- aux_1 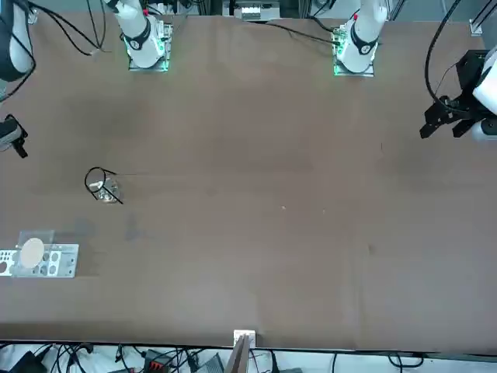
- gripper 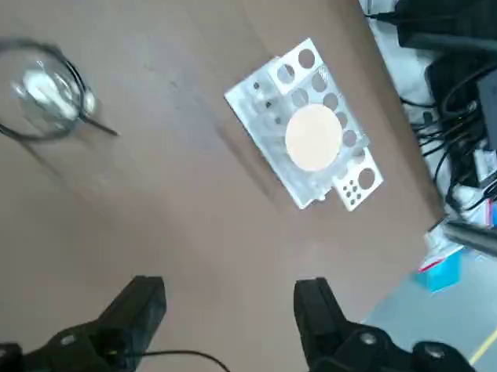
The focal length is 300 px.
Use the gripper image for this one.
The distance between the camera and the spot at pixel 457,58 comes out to 512 mm.
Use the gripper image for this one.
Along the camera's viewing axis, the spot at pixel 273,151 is 462 mm out.
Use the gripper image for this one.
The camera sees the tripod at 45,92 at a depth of 272 mm.
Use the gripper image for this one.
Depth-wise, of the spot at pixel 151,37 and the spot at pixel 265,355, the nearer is the spot at pixel 151,37.
